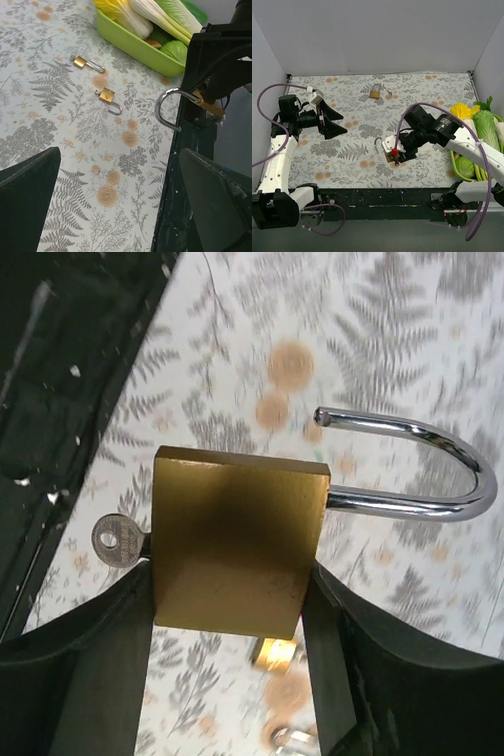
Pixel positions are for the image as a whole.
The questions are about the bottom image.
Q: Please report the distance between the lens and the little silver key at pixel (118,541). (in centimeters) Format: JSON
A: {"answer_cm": 13}
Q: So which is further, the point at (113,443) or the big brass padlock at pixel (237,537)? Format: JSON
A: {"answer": "point at (113,443)"}
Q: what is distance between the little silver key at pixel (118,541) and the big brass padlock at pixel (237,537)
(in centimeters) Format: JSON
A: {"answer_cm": 4}
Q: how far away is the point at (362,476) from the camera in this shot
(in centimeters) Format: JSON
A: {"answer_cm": 37}
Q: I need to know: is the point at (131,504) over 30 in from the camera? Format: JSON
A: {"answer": false}
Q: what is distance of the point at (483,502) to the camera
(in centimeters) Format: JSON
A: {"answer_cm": 14}
